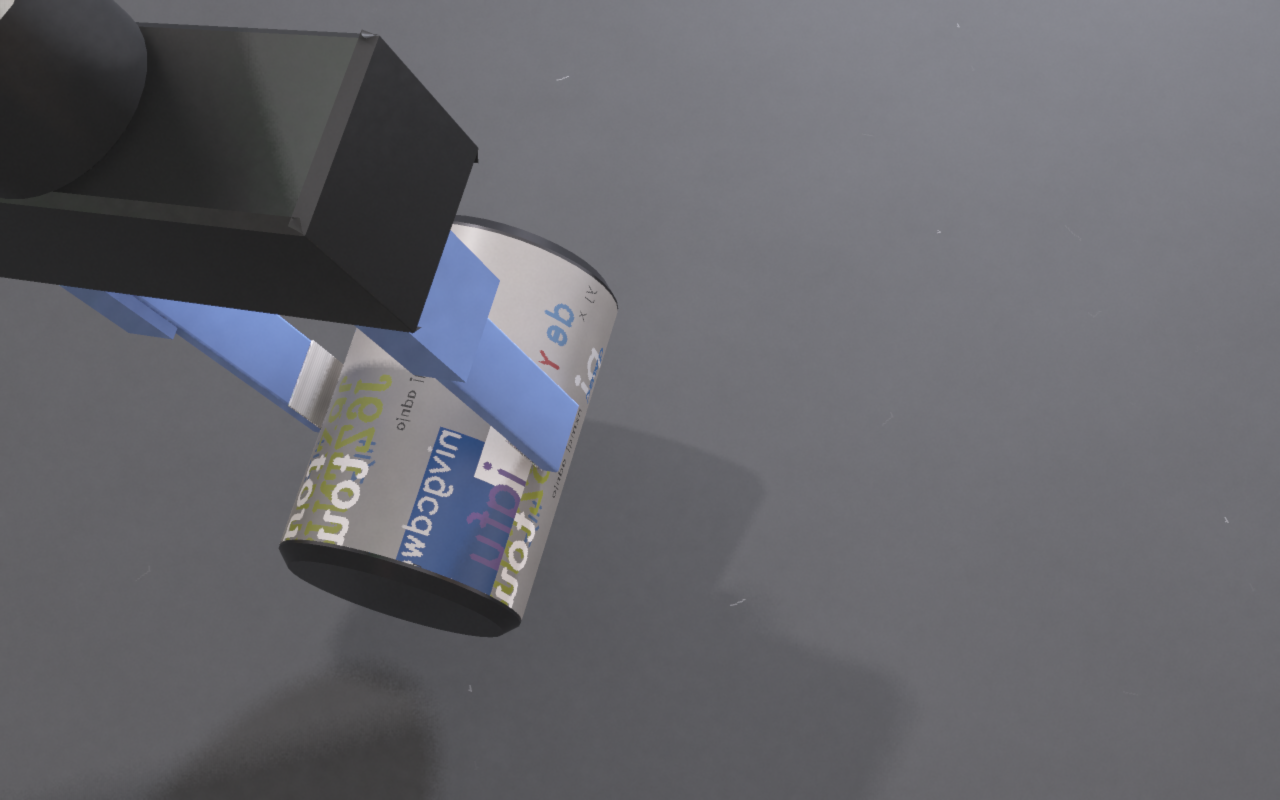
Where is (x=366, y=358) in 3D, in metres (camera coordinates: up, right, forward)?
(0.012, -0.079, 0.531)

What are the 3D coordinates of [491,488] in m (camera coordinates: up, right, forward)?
(-0.025, -0.042, 0.516)

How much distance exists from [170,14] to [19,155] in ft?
1.482

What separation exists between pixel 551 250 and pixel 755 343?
163 millimetres

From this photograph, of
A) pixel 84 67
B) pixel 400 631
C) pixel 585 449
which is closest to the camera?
pixel 84 67

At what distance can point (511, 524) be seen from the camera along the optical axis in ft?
1.706

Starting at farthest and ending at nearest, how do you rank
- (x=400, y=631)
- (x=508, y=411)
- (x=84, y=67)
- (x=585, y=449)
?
(x=585, y=449) → (x=400, y=631) → (x=508, y=411) → (x=84, y=67)

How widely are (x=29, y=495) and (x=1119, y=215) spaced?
0.423 m

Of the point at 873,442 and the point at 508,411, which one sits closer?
the point at 508,411

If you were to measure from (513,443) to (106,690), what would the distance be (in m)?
0.181

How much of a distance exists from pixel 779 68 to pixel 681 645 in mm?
283

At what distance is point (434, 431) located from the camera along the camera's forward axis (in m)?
0.514

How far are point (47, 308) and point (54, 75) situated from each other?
0.352 meters

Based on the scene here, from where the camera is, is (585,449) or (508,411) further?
(585,449)

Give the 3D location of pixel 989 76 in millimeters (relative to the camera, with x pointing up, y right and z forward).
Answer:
(136, 147, 770)

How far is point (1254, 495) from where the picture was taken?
639mm

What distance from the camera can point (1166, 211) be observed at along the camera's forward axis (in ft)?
2.369

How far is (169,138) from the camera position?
1.237ft

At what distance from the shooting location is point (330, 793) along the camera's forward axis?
57.1cm

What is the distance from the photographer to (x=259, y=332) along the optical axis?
0.524 metres

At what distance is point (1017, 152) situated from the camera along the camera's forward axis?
2.436ft

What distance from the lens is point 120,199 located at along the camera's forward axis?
376 millimetres

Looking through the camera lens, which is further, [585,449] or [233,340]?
[585,449]
